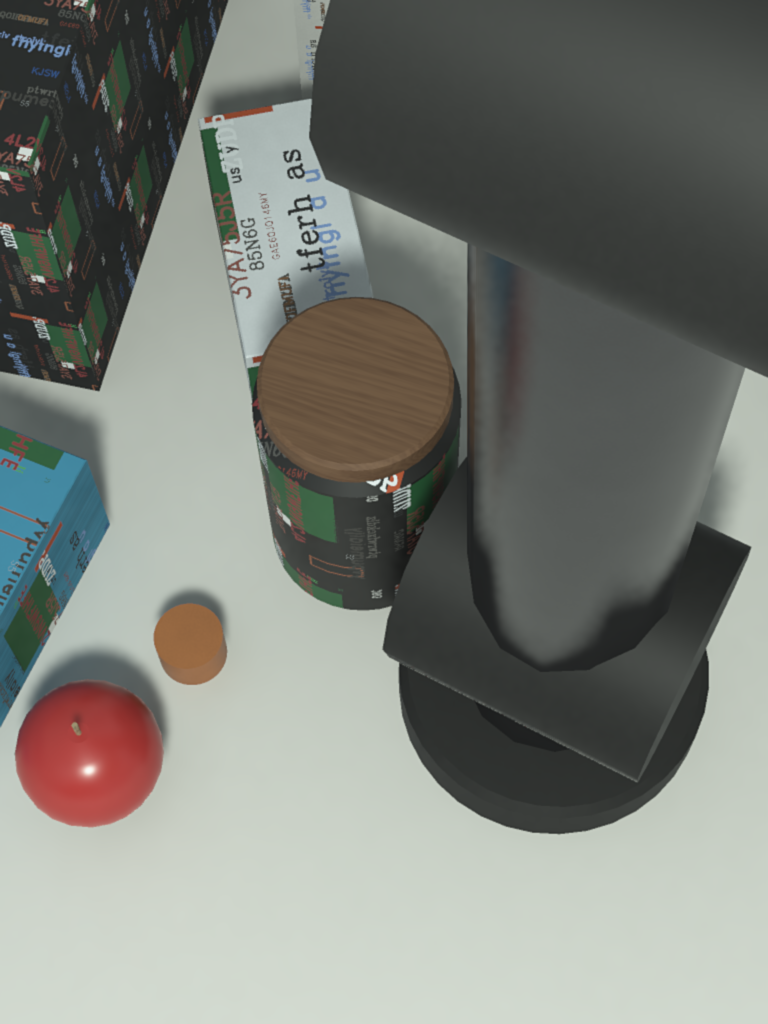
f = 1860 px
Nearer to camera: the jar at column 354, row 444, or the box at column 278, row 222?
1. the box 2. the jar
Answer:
2
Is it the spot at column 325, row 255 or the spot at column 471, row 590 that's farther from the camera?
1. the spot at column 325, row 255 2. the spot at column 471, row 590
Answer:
1
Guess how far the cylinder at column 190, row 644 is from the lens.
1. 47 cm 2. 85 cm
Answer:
2
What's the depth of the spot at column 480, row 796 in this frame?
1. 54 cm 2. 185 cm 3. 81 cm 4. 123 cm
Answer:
3
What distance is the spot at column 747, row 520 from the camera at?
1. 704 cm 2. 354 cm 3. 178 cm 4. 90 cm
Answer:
4
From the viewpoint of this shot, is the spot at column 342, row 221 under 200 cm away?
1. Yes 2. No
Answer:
1
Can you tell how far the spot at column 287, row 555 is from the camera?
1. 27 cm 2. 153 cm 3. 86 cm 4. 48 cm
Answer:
3
